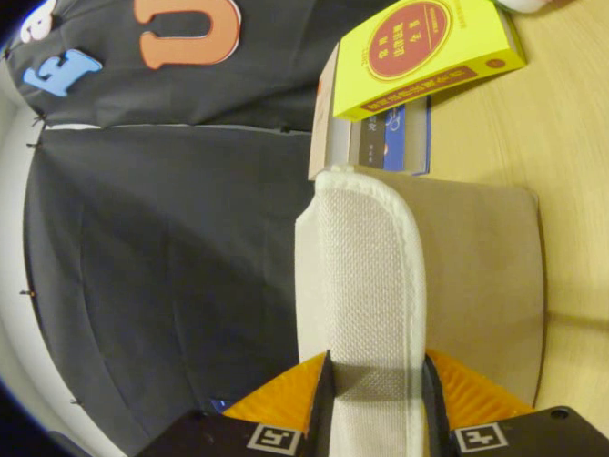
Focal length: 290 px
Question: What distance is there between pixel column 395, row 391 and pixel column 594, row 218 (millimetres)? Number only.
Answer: 182

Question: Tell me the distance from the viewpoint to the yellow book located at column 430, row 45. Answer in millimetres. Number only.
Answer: 228

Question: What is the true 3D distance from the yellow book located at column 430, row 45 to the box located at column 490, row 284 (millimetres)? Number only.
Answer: 273

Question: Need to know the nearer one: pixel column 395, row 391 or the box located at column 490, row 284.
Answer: pixel column 395, row 391

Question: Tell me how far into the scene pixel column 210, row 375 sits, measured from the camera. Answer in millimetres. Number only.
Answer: 1019

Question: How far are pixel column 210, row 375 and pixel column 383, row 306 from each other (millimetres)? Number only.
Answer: 1195

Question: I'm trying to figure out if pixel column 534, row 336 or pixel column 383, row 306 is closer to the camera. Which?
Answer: pixel column 383, row 306

